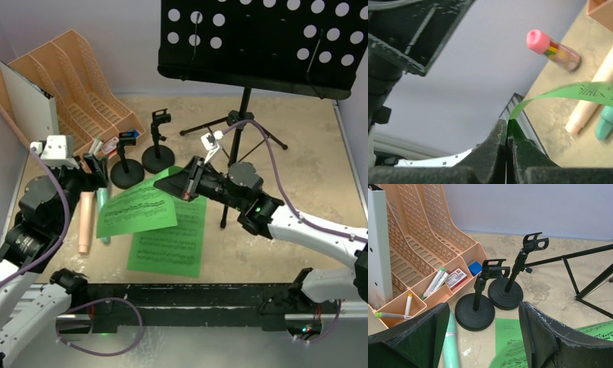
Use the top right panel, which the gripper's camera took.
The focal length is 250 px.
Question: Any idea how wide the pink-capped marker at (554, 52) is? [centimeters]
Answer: 3.7 cm

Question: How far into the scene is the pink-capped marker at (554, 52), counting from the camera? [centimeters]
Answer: 51.6 cm

